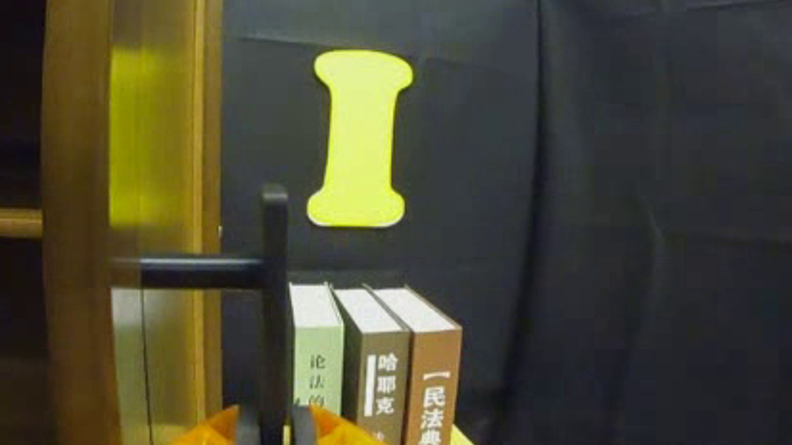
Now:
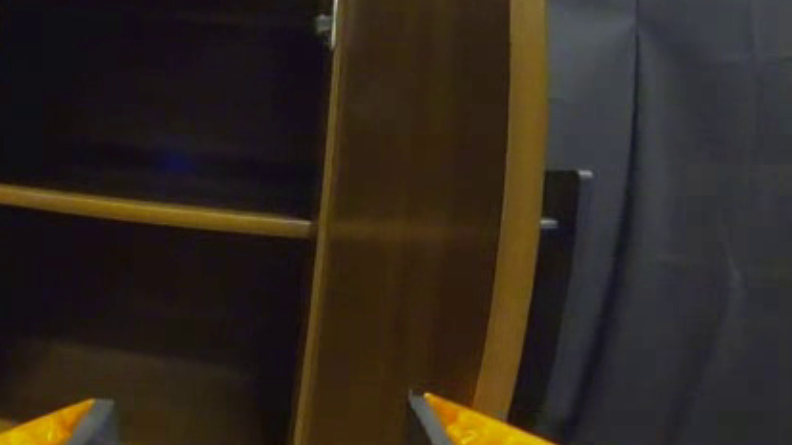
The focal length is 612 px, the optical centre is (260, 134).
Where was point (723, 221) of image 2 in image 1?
[641, 180]
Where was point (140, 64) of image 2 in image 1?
[12, 56]
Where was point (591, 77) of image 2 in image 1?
[491, 39]
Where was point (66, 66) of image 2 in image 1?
out of view
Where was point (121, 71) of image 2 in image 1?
out of view
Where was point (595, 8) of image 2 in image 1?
out of view
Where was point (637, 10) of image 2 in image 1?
out of view
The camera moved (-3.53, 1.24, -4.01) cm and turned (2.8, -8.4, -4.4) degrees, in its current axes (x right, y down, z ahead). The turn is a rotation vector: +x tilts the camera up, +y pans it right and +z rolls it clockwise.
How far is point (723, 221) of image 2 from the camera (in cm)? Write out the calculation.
Match in image 1: (641, 180)
Lens distortion: too large to triangulate
Estimated depth ≈ 78.1 cm
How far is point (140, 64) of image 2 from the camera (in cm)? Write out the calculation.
Match in image 1: (12, 56)
Lens distortion: too large to triangulate
Estimated depth ≈ 80.5 cm
